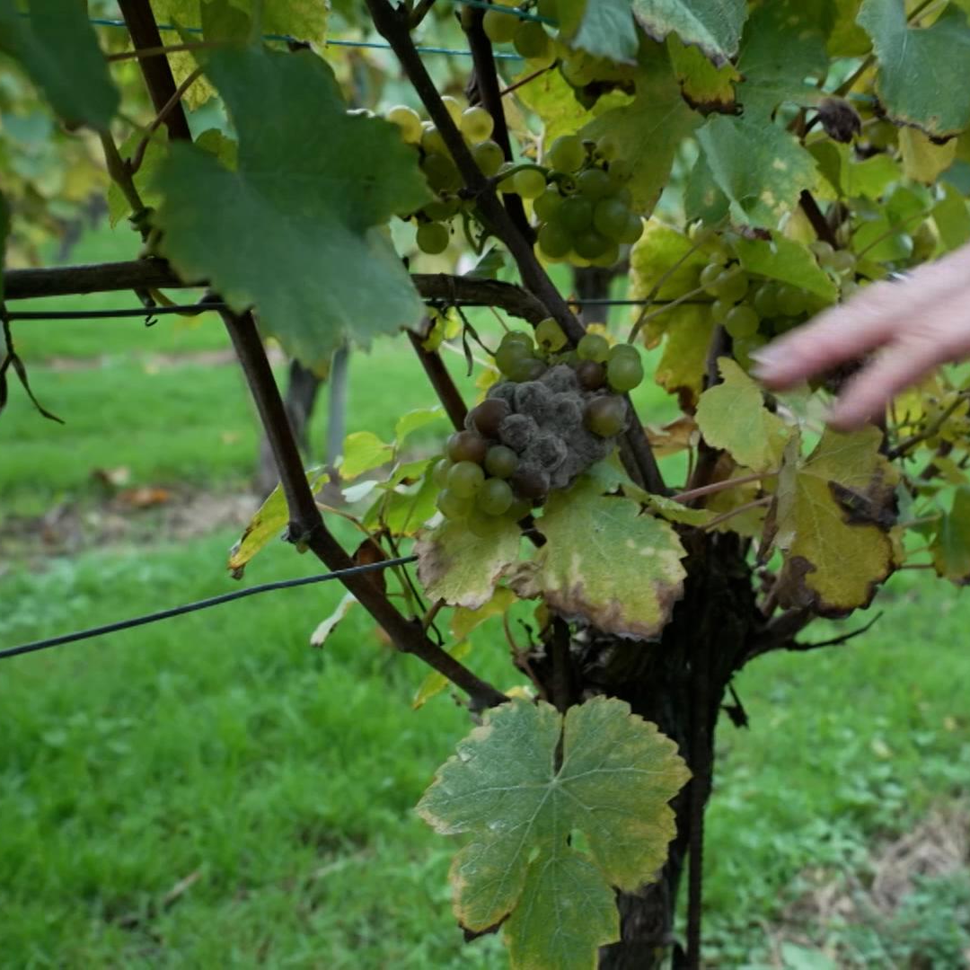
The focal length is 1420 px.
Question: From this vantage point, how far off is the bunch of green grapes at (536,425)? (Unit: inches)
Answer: about 21.5 inches

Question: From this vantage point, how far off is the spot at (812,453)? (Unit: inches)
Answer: about 23.9 inches

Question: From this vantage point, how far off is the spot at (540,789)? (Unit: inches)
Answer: about 22.6 inches

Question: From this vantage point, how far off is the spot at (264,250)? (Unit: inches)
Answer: about 15.7 inches

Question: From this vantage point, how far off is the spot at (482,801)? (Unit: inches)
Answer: about 22.5 inches

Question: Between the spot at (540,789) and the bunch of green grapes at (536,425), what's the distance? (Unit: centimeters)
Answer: about 14.9 centimeters

